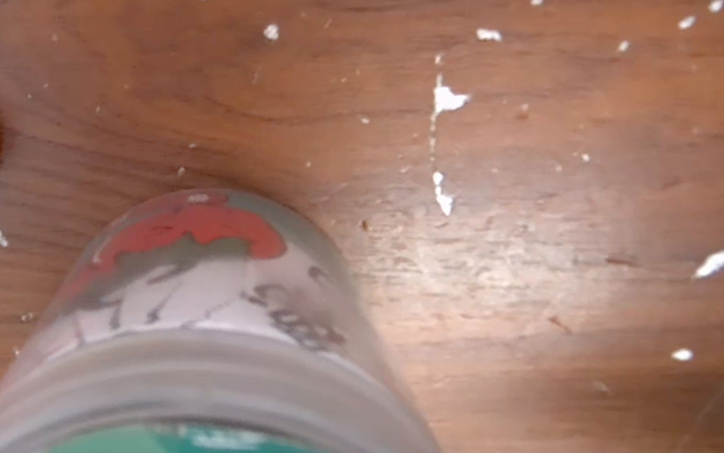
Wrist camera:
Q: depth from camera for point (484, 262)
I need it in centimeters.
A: I'd say 16.6 cm.
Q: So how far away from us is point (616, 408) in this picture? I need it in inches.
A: Somewhere near 7.4 in.
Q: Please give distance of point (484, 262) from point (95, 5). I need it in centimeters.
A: 11.2 cm or so.
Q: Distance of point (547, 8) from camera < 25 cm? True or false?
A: True.
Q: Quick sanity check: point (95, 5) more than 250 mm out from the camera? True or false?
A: False.
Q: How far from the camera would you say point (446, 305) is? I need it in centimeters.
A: About 16.7 cm from the camera.
